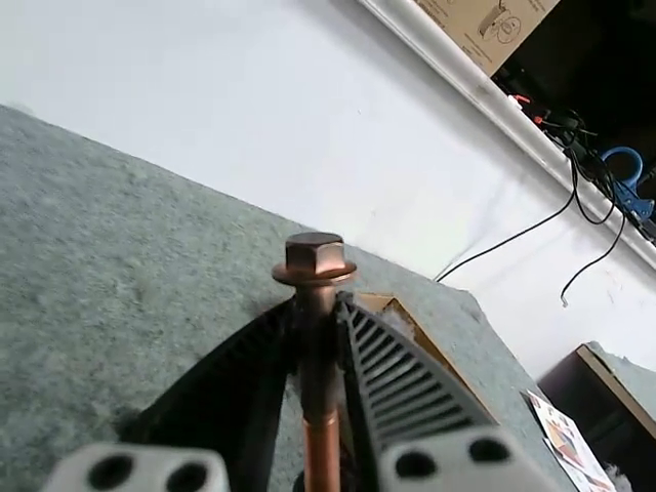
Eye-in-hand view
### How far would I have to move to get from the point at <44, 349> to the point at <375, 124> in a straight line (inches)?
16.2 in

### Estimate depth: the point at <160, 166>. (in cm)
46.7 cm

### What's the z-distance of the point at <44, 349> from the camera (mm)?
235 mm

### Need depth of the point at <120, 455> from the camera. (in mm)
74 mm

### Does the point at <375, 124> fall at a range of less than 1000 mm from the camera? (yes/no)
Yes

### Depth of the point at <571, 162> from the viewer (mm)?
797 mm

